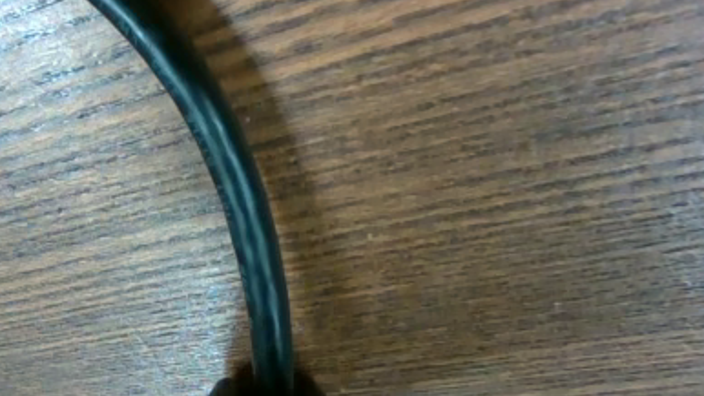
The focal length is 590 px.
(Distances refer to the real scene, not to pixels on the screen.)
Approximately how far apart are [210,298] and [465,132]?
4.4cm

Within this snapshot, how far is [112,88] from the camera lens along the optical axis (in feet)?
0.237

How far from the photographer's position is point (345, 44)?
69 millimetres

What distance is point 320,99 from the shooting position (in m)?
0.072

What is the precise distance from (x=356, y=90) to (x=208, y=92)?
0.058 ft

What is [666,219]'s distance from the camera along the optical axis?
7.8 cm

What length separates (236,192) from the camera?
73 millimetres

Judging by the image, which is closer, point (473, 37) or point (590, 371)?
point (473, 37)

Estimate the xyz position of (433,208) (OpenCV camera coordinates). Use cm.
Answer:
(1.0, 0.1, 7.9)

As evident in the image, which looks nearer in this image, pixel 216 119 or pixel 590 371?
pixel 216 119

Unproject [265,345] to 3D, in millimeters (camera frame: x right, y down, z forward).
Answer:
(-12, 21, 83)

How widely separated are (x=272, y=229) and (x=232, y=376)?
0.031 meters

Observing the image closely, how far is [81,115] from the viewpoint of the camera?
0.243ft

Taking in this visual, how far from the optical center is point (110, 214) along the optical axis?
0.081 metres

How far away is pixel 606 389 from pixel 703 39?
50mm

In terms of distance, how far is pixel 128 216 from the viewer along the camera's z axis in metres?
0.081

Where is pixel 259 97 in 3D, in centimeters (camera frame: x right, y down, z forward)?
(-1.2, -1.2, 7.2)

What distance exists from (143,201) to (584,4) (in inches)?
2.34

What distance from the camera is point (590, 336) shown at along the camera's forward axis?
87 millimetres

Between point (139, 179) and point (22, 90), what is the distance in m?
0.019
